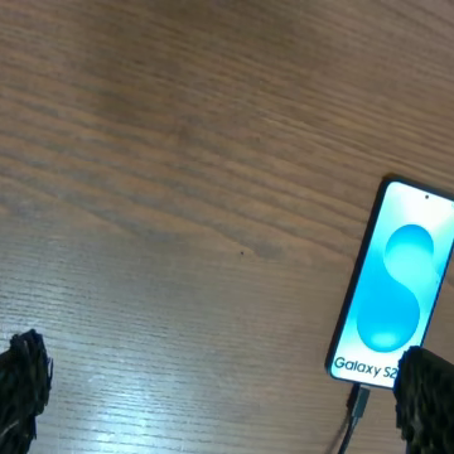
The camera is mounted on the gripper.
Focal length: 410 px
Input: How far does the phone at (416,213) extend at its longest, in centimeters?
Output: 15.8
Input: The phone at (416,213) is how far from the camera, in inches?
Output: 12.2
